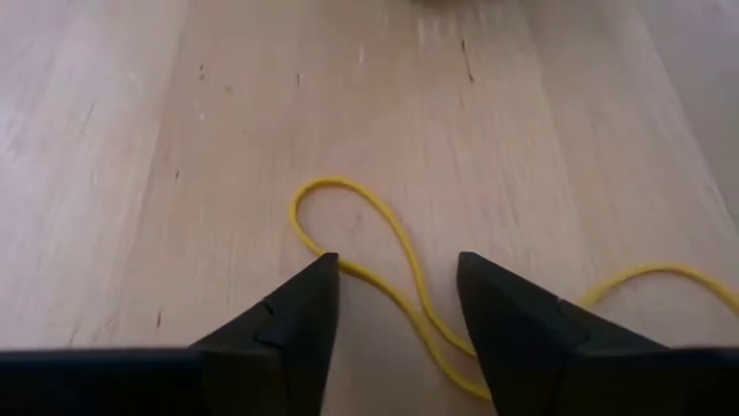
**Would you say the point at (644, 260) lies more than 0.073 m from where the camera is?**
Yes.

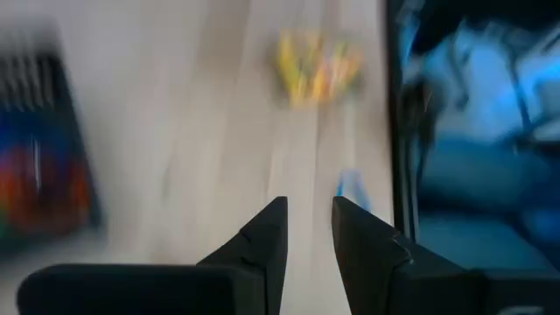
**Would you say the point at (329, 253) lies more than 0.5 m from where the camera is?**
No.

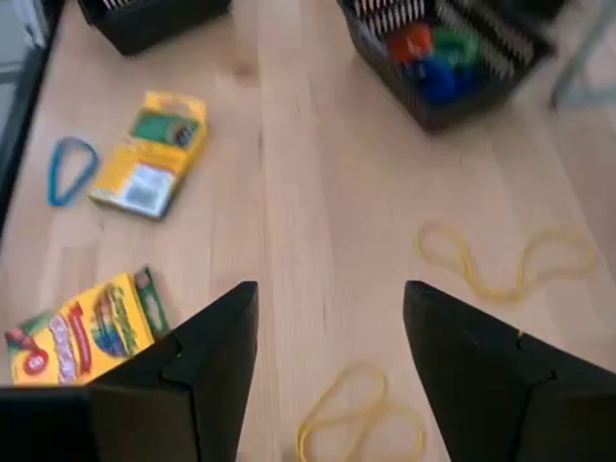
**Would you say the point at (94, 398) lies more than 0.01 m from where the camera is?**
Yes.

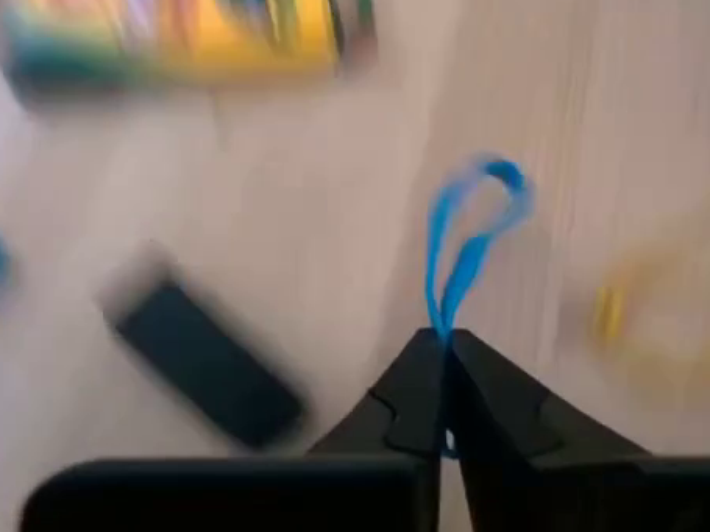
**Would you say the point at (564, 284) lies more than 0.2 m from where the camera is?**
No.

